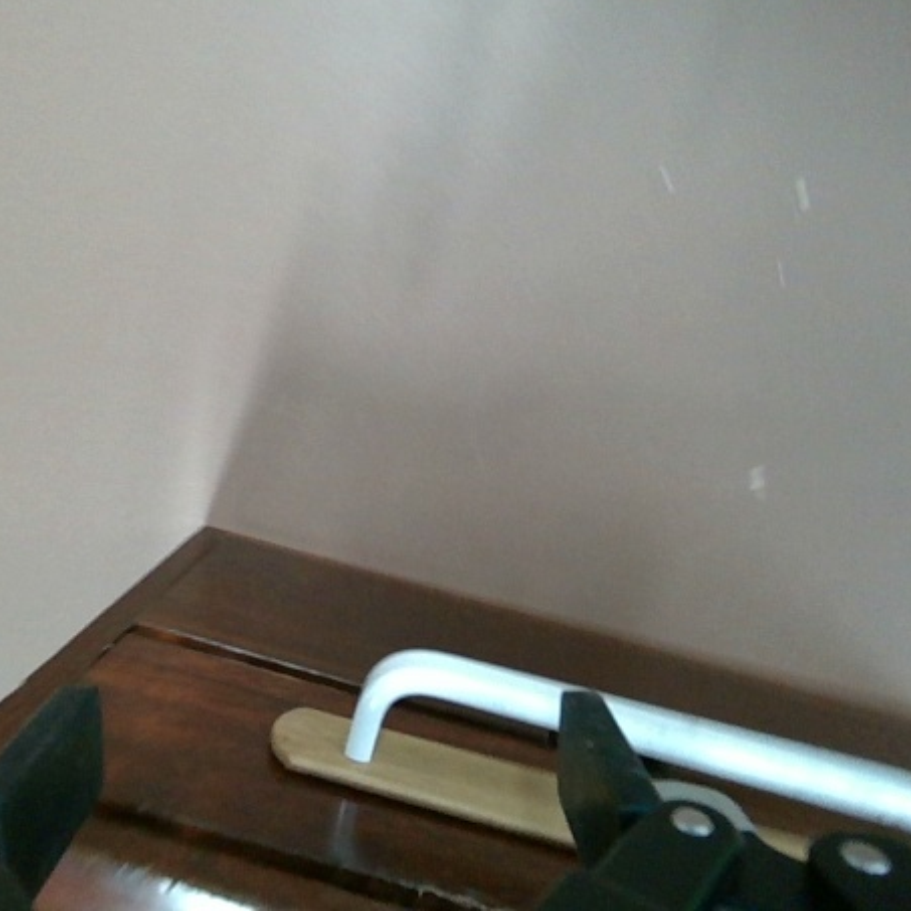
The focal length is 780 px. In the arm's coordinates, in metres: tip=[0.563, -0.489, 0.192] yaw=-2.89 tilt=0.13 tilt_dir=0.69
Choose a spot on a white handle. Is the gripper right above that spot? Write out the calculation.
White handle: pixel (875, 791)
Where the gripper would land: (405, 510)
Gap right in the image ≈ 0.133 m
Gap up in the image ≈ -0.034 m
Image right, in the arm's axes = (cos(yaw), sin(yaw)) = (cos(-2.89), sin(-2.89)) = (-0.969, -0.249)
Image up, in the arm's axes = (-sin(yaw), cos(yaw)) = (0.249, -0.969)
Move = gap right × image right + gap up × image up = 0.133 × (-0.969, -0.249) + (-0.034) × (0.249, -0.969) = (-0.137, 0.000) m
Target = tip + move = (0.563, -0.489) + (-0.137, 0.000) = (0.426, -0.489) m
Length of the move = √((-0.137)² + 0.000²) = 0.137 m
Lined up (within 0.02 m)? 0.137 ≥ 0.02, so no
